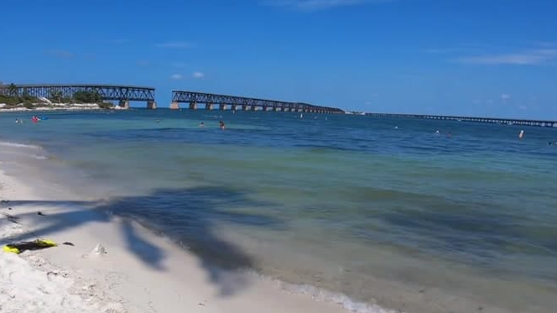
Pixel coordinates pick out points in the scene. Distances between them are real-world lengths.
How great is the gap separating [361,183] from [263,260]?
1060 centimetres

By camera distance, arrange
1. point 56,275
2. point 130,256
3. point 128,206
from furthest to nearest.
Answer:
point 128,206
point 130,256
point 56,275

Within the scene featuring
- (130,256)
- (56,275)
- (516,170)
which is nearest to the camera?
(56,275)

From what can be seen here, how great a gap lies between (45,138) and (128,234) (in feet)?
90.4

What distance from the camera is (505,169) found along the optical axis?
27.7 metres

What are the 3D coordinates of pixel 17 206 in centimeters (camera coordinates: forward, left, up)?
(1007, 556, -104)

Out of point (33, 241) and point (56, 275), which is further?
point (33, 241)

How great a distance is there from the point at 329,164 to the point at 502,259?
1565 centimetres

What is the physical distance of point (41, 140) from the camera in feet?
100

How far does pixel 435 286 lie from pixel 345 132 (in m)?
61.1

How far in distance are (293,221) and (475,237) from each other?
143 inches

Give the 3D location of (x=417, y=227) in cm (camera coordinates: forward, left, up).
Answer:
(1129, -289, -155)

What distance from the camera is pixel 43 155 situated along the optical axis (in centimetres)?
2156

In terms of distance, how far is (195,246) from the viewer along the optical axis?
332 inches

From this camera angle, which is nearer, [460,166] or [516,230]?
[516,230]

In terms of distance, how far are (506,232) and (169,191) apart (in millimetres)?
8217

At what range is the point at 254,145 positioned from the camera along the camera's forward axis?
35280mm

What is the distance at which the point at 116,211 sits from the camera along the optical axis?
34.9ft

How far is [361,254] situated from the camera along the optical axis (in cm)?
874

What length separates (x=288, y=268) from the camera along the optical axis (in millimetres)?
7677

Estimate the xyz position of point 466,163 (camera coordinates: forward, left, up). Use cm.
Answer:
(2978, -1012, -48)

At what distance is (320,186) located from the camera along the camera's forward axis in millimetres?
16595

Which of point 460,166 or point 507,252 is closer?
point 507,252
